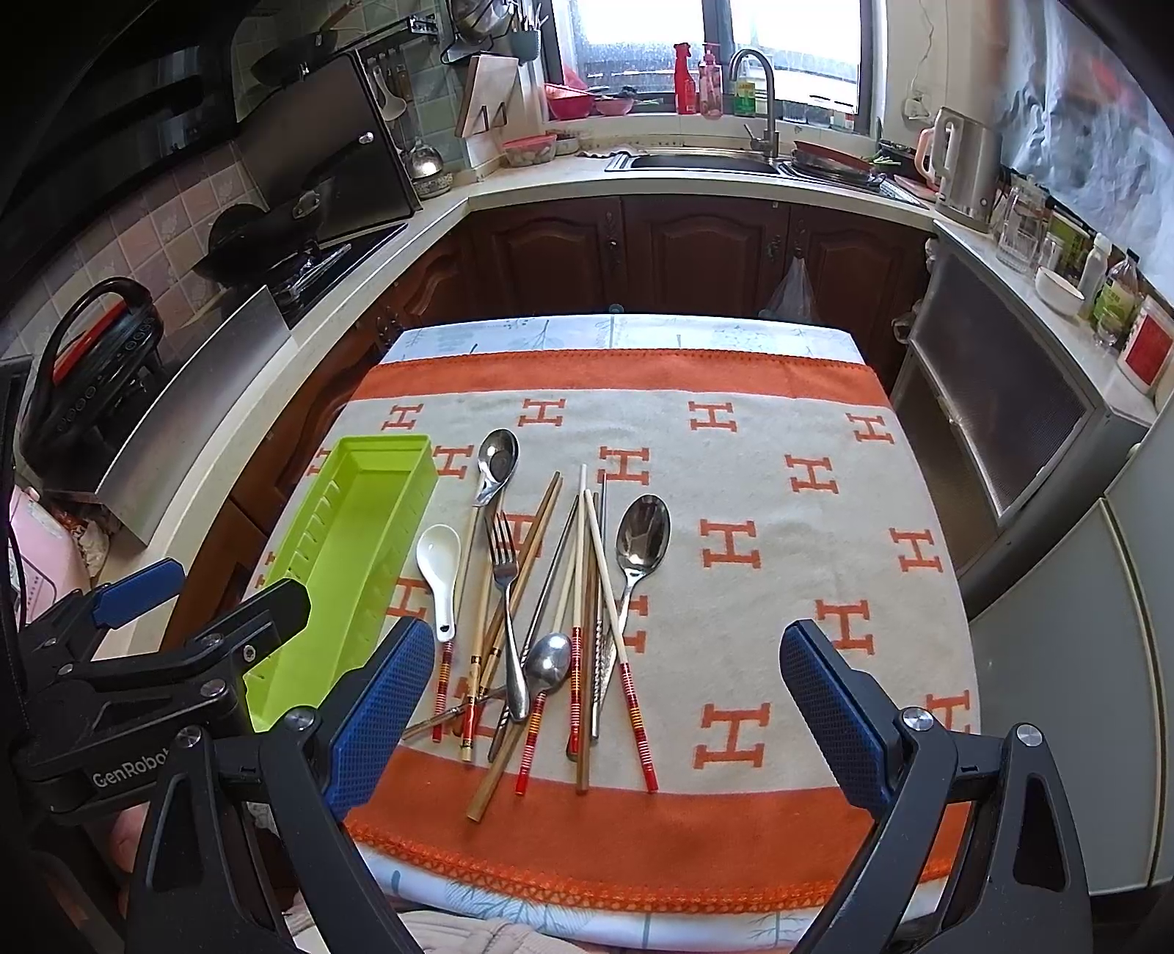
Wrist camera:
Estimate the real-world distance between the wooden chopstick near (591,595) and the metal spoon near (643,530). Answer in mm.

64 millimetres

